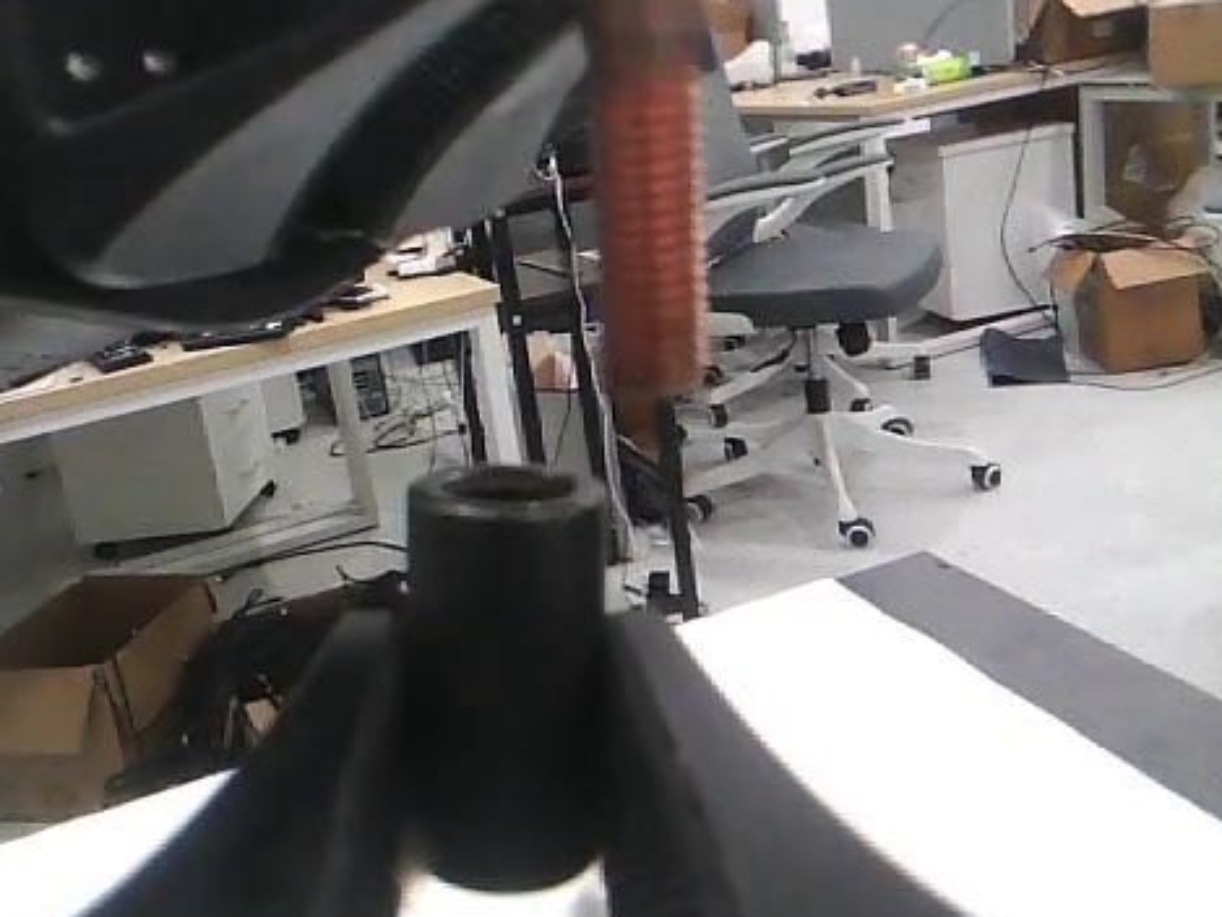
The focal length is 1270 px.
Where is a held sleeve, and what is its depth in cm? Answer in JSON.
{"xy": [506, 574], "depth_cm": 10.5}
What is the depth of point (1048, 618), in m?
0.718
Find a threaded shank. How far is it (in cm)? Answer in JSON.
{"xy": [650, 233], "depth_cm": 10.0}
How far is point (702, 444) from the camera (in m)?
3.038
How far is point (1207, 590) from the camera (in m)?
2.102
